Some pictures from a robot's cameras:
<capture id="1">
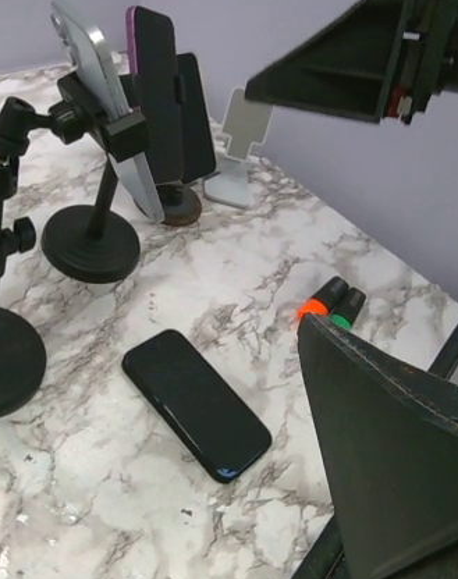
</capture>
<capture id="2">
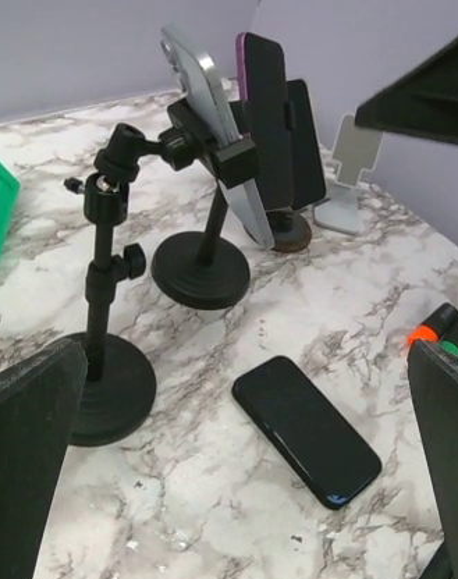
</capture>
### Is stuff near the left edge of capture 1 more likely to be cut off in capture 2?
No.

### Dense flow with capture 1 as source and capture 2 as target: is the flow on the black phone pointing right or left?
Right.

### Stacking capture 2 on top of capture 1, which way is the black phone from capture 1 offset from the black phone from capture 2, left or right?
Left.

